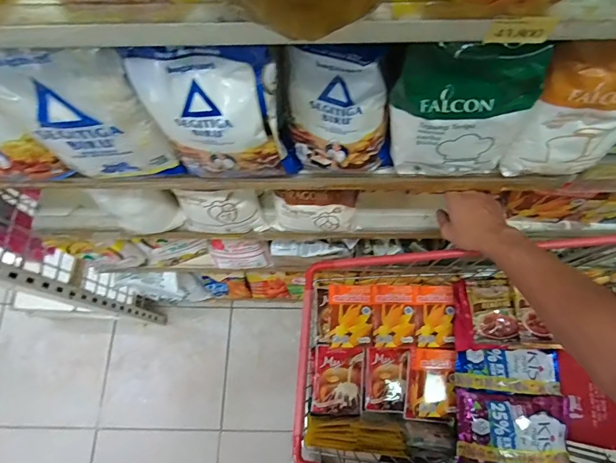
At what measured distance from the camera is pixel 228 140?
0.443m

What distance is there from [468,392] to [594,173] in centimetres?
43.7

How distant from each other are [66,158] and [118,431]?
1.201m

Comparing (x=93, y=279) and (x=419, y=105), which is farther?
(x=93, y=279)

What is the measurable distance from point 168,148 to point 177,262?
0.579 meters

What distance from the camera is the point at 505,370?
708 millimetres

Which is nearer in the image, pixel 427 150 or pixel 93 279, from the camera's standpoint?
pixel 427 150

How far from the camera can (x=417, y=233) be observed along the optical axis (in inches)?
29.77

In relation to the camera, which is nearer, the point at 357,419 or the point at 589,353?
the point at 589,353

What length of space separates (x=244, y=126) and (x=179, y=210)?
355 mm

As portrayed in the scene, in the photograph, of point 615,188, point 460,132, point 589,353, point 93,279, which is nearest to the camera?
point 589,353

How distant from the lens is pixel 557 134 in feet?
1.428

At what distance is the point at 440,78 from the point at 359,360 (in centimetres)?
57.2

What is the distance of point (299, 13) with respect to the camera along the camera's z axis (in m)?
0.290

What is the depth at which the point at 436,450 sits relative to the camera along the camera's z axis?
0.699 m

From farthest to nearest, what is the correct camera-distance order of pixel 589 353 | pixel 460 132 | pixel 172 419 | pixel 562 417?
pixel 172 419 > pixel 562 417 > pixel 460 132 > pixel 589 353

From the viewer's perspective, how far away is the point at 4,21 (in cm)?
34.6

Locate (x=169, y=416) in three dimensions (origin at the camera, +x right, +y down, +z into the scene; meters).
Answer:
(-0.462, 0.626, 1.331)

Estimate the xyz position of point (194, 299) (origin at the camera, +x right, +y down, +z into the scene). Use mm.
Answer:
(-354, 218, 1274)

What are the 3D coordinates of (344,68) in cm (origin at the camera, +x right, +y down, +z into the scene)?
(3.7, -15.3, 38.4)

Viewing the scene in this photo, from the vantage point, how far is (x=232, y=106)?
16.27 inches

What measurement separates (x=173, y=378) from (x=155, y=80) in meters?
1.194

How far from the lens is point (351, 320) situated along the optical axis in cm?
77.9
